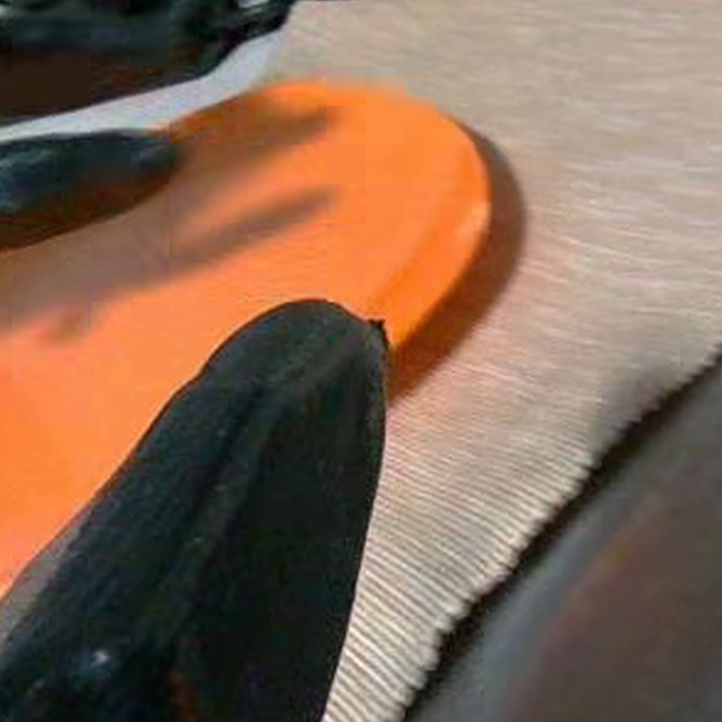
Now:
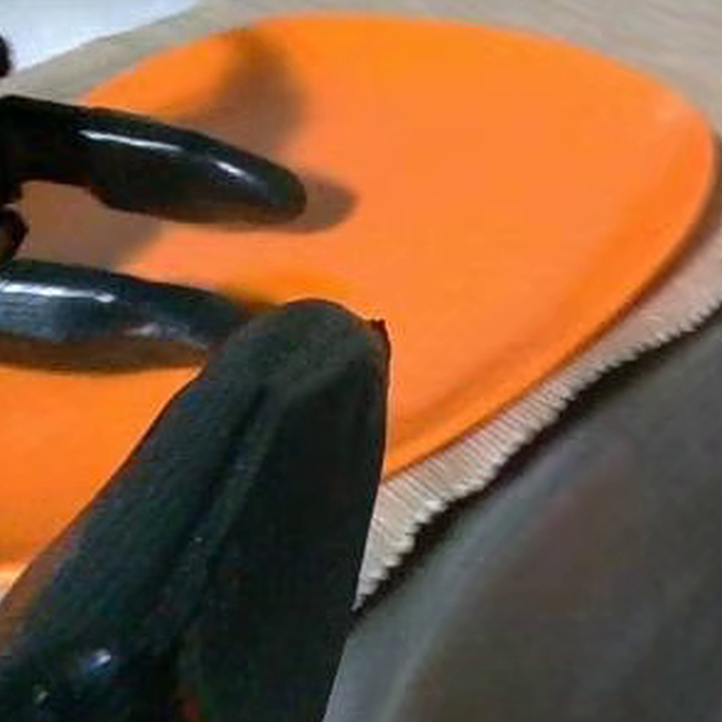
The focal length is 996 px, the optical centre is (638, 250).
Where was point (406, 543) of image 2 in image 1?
[429, 658]
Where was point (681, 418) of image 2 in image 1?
[719, 457]
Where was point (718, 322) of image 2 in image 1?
out of view
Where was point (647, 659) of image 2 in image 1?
out of view
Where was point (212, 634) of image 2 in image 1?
on the gripper
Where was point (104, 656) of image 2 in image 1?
on the gripper
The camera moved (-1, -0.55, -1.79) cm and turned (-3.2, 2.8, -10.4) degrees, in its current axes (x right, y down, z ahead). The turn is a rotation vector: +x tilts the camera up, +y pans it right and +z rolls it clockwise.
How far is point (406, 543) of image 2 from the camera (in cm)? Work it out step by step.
In image 1: (429, 658)
Lens distortion: small
Corrected for the turn = (429, 658) rotated by (3.2, -2.8, 10.4) degrees = (317, 551)
Shift in x = 317 - 406 = -89 px
Pixels from centre = 317 - 638 = -321 px
Depth = (focal length · move right - pixels from centre · move ahead) / shift = (996 · (-1) - (-321) · (-1.79)) / (-89) = (-996 - 574.59) / (-89) = -1570.59 / (-89) = 17.6 cm
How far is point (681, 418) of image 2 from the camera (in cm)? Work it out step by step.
In image 1: (719, 457)
Lens distortion: small
Corrected for the turn = (719, 457) rotated by (3.2, -2.8, 10.4) degrees = (637, 406)
Shift in x = 637 - 681 = -44 px
Pixels from centre = 637 - 638 = -1 px
Depth = (focal length · move right - pixels from centre · move ahead) / shift = (996 · (-1) - (-1) · (-1.79)) / (-44) = (-996 - 1.79) / (-44) = -997.79 / (-44) = 22.7 cm
